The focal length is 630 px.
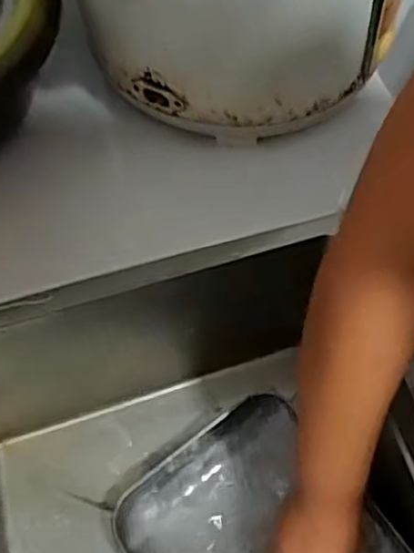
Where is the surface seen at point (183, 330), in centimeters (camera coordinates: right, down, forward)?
(-1.9, 5.1, 60.8)

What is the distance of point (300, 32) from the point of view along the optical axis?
48.3 cm

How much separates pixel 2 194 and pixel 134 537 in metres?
0.328

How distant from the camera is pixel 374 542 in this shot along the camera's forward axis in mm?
555

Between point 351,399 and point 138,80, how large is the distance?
1.016 ft

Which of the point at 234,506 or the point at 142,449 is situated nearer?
the point at 234,506

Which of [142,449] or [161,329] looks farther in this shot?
[142,449]

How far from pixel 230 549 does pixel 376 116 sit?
42.2cm

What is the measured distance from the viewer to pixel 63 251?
2.039 feet

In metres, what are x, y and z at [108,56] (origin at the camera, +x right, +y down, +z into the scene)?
(-0.080, -0.186, 0.546)

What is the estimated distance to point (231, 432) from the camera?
631 millimetres

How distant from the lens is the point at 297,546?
0.478 meters

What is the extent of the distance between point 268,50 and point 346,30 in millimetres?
71

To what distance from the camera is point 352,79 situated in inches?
20.98

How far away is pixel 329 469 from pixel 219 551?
169 millimetres

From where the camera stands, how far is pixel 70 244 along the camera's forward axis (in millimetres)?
619

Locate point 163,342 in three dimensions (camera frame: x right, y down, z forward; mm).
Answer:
(-38, 62, 612)

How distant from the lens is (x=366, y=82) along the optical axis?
21.82 inches

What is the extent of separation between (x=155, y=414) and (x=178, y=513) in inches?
4.20

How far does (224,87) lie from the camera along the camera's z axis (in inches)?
19.91
